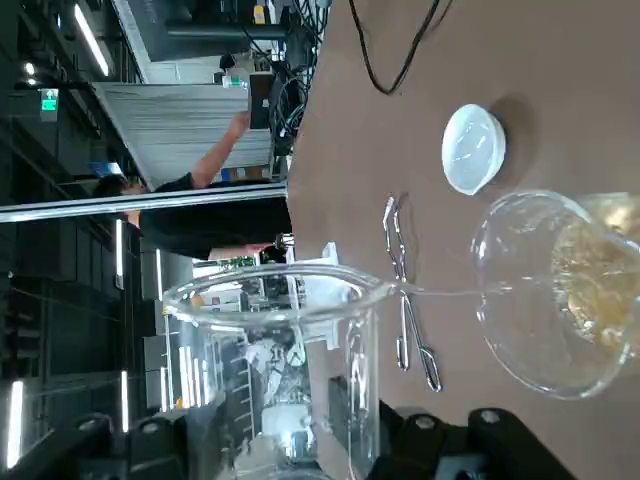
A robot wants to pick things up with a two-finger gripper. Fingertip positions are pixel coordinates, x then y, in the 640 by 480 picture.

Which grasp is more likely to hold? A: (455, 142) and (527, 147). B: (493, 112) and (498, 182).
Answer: A

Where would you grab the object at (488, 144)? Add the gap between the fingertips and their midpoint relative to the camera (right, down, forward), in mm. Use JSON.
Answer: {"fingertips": [[484, 205], [488, 89]], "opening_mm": 88, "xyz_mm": [130, -73, 303]}

